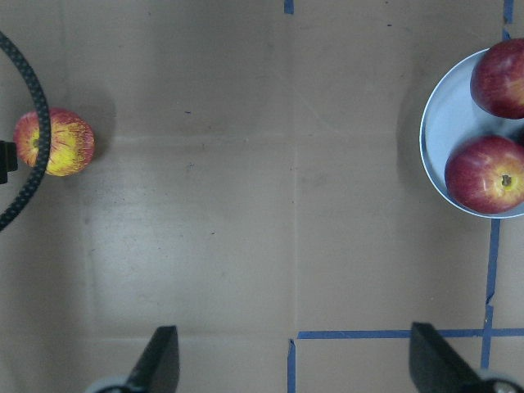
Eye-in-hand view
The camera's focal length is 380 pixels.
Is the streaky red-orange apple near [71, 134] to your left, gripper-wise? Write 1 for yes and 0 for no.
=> 1
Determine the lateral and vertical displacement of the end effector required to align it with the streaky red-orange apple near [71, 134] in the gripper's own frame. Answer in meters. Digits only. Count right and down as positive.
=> (-0.206, -0.097)
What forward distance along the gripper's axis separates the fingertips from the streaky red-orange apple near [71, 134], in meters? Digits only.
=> 0.228
